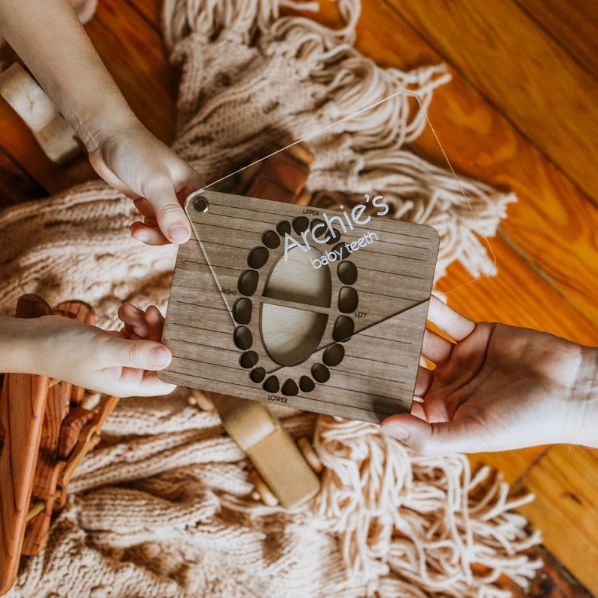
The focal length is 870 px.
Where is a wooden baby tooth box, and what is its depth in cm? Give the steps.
Pixel: (301, 304)
Edges: (172, 288), (425, 318)
Apparent size = sqrt((425 - 172)**2 + (318 - 288)**2) = 255 px
True size ~ 14.8 cm
Depth = focal length * true size / apparent size = 870 * 14.8 / 255 = 50.5 cm
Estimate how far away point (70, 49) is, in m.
0.60
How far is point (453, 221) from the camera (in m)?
0.63
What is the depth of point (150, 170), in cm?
54.6
